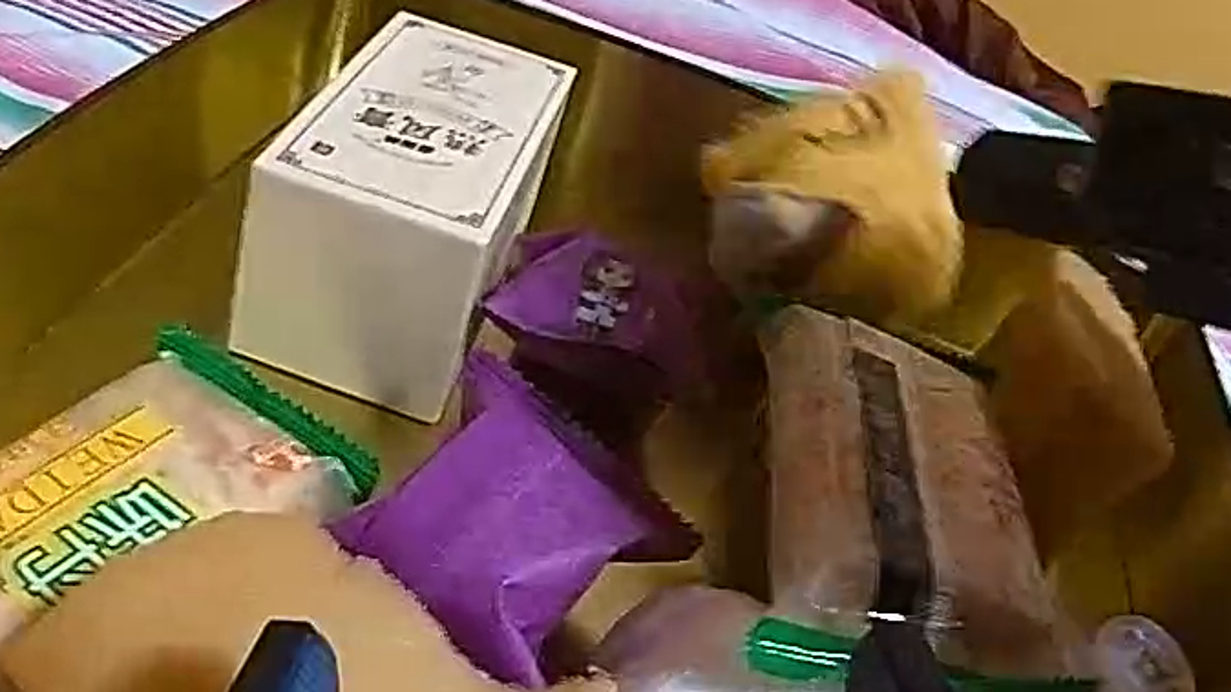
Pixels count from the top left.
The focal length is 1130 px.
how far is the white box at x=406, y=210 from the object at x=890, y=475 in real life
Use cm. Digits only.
10.5
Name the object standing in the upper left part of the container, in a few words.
a white box with dark printing
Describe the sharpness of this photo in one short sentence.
The photo is somewhat blurry, especially around the yellow item at the upper right.
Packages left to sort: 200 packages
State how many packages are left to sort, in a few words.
200 packages
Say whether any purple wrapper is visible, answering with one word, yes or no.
Yes
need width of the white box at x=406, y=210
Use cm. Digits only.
5.4
